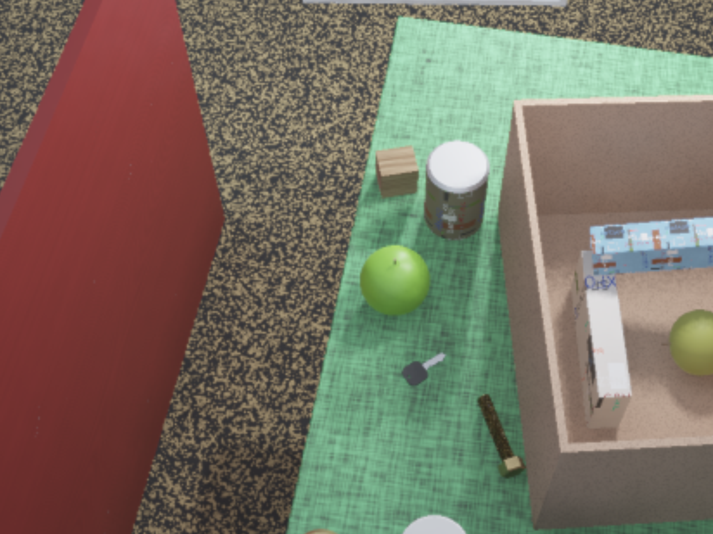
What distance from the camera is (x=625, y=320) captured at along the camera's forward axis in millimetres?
1266

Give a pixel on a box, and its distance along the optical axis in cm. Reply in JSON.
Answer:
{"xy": [674, 244], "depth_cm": 115.5}

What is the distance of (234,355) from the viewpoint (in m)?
1.947

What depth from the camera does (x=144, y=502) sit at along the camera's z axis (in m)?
1.817

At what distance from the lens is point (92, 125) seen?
1362mm

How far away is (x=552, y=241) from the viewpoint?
52.16 inches

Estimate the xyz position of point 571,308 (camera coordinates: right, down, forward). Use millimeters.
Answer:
(253, 49, 1276)

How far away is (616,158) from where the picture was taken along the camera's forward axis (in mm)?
1245

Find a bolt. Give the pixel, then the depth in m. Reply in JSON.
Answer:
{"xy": [501, 441], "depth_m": 1.177}

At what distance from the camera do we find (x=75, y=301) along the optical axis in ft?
4.578

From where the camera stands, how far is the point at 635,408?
120.9 centimetres
